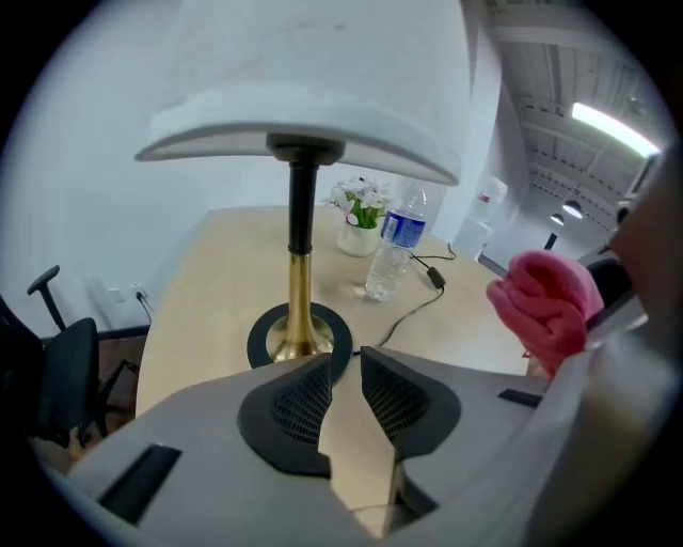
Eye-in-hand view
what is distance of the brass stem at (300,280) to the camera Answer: ~129 millimetres
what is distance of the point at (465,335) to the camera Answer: ~252 millimetres
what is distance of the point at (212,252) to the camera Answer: ~338 millimetres
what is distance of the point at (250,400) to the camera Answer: ~50 millimetres
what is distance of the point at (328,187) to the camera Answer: ~816 millimetres
